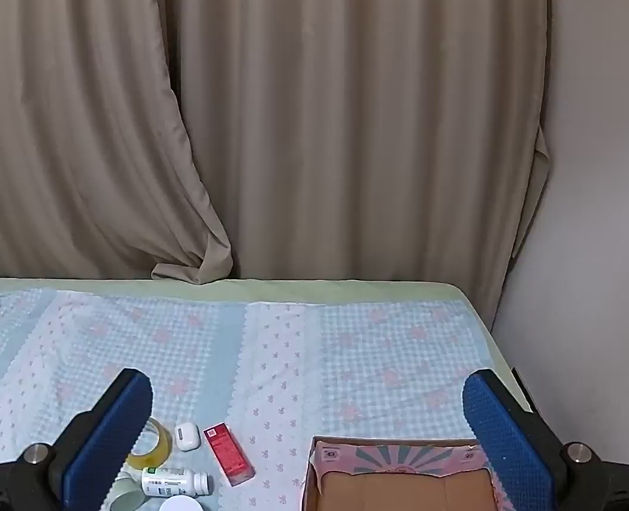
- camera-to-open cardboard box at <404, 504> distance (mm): 448
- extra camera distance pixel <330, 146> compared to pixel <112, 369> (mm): 208
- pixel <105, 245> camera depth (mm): 964
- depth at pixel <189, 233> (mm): 908
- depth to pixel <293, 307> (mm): 852
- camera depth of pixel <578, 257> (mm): 660
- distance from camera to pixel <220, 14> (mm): 716
